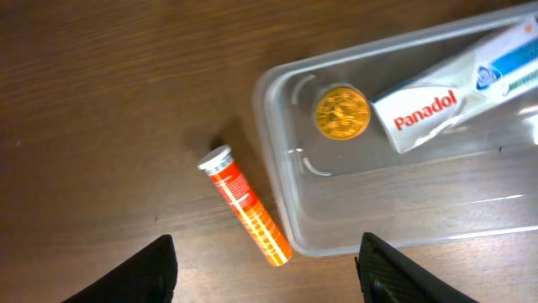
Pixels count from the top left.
If I poke the right side of the gold disc, as seen in the image, does it move closer to the orange tube?
Yes.
If I put my fingers on the left side of the orange tube, from the camera's view, are they between the orange tube and the gold disc?
No.
If the items were numbered upward starting from the bottom of the picture, which of the gold disc or the orange tube gets the smaller number?
The orange tube.
